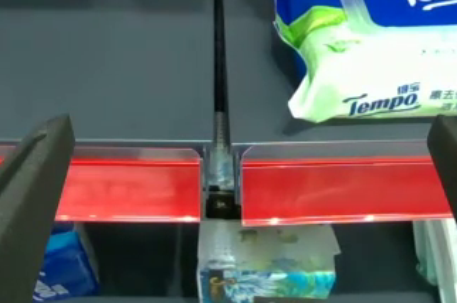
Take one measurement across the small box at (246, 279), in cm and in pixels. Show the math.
Real span ≈ 13.8 cm
Edge pixels: (197, 277), (332, 283)
Span in the image = √((332 - 197)² + (283 - 277)²) = 135 px
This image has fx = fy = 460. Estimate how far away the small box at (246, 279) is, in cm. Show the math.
Distance = focal length · real span / span in the image = 460 · 13.8 / 135 = 47.0 cm
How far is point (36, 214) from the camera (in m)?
0.10
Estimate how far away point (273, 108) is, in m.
0.29
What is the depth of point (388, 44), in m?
0.26
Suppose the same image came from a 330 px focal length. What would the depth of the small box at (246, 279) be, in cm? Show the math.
Distance = focal length · real span / span in the image = 330 · 13.8 / 135 = 33.7 cm
